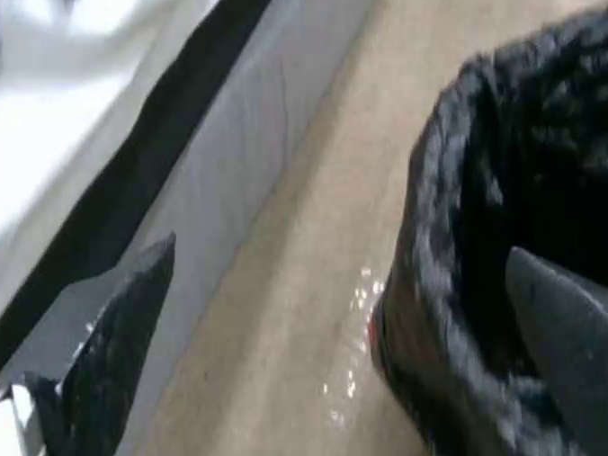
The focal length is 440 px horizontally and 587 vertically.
Which sits further from the lens, the spot at (255, 251) or the spot at (221, 6)? Tell me briefly.
That's the spot at (255, 251).
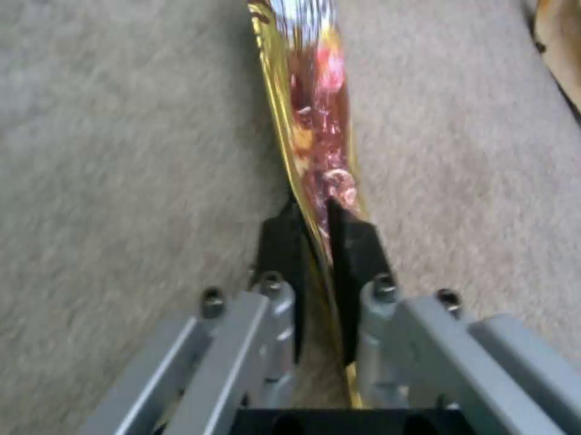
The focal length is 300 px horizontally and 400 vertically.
Which sits further from the lens, the spot at (362, 99) or the spot at (544, 197)? Tell me briefly.
That's the spot at (544, 197).
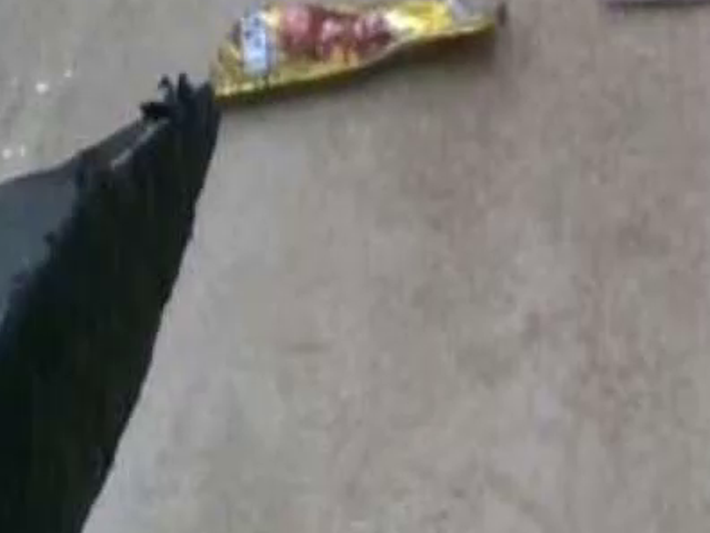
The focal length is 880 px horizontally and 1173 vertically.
Which sits further from the lens, the spot at (454, 160) or the spot at (377, 494)? Tell me briefly.
That's the spot at (454, 160).
